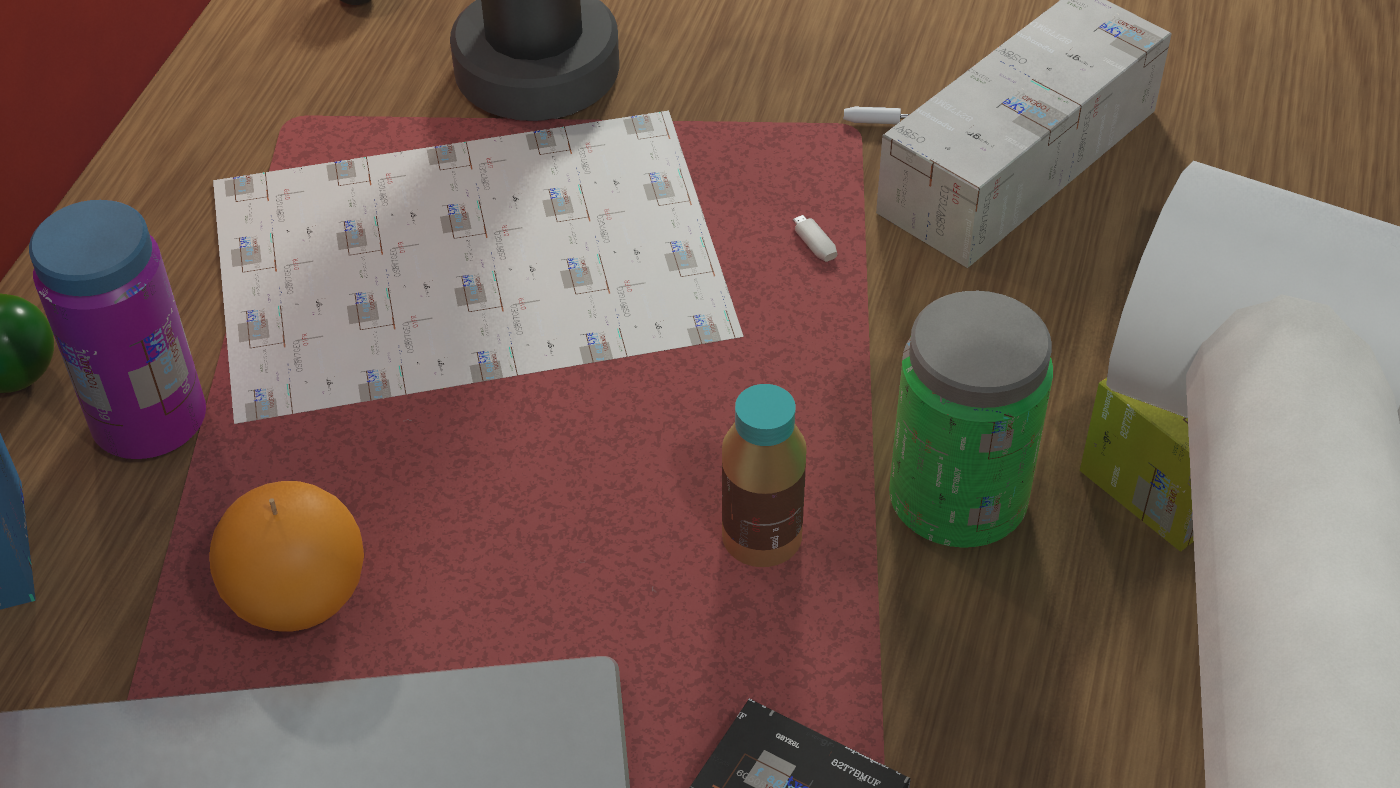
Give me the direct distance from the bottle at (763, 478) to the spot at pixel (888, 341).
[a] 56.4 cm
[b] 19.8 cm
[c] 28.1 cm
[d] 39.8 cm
b
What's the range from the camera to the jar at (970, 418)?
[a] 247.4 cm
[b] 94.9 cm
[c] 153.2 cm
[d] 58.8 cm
b
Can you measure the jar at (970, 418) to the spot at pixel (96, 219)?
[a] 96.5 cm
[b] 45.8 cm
b
